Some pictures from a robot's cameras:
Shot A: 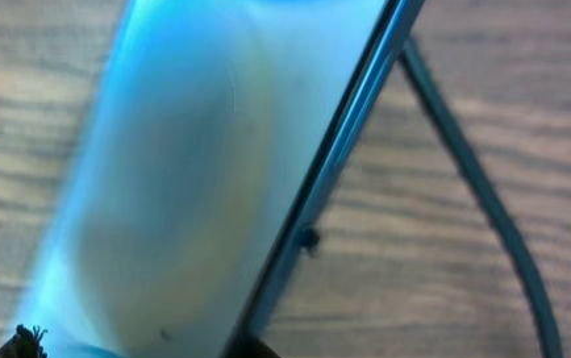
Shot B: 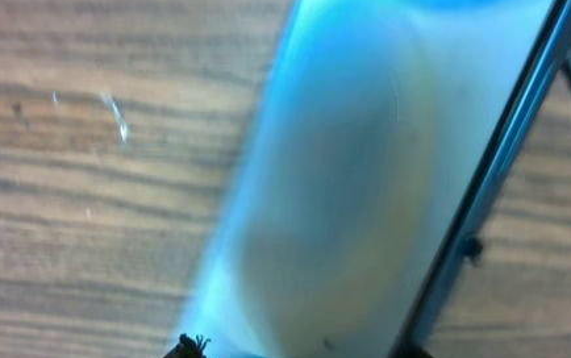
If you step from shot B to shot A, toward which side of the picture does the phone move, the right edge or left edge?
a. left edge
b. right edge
a. left edge
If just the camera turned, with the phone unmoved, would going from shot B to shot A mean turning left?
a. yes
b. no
b. no
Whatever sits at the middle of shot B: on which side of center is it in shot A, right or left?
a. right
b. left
b. left
